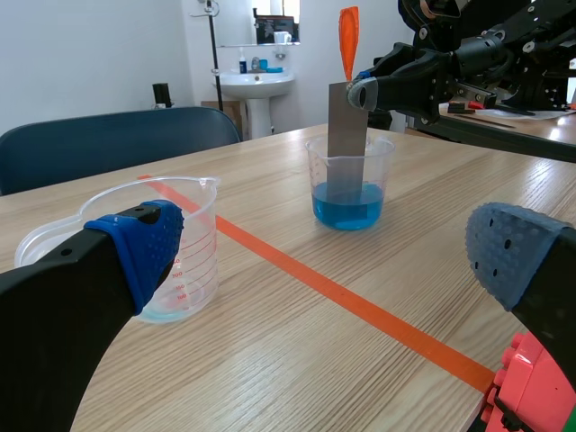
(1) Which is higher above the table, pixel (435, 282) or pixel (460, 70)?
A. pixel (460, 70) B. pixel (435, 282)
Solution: A
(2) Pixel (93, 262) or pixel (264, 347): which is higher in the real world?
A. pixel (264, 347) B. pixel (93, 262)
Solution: B
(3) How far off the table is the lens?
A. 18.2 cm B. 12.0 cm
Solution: A
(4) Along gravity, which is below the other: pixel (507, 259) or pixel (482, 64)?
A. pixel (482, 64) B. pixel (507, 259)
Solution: B
